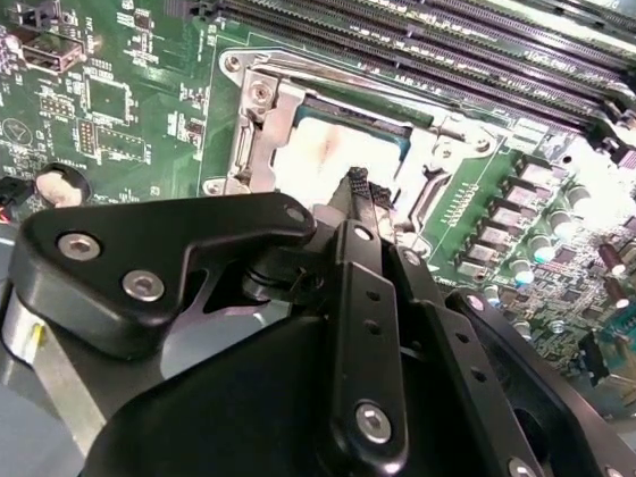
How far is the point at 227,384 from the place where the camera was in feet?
0.22

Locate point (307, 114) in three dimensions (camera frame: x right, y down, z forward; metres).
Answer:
(-0.004, -0.044, 0.159)

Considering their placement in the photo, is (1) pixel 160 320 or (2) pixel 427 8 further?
(2) pixel 427 8

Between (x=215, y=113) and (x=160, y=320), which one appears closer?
(x=160, y=320)

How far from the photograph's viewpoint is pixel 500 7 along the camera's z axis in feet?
0.43

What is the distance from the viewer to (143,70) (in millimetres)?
163

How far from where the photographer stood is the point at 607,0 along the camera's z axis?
0.13 m

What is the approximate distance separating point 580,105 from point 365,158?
74mm

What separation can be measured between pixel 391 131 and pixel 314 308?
0.09 meters

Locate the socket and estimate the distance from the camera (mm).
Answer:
(304,149), 166 mm

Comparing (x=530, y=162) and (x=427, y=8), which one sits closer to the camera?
(x=427, y=8)

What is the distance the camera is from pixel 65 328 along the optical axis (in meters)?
0.07

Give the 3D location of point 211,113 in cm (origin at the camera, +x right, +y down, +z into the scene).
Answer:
(-4.0, -4.7, 17.0)

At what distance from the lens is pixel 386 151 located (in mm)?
163

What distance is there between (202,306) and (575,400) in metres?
0.08

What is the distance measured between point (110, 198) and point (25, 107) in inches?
1.91

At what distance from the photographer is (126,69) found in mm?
163

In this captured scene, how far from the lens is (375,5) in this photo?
5.35 inches
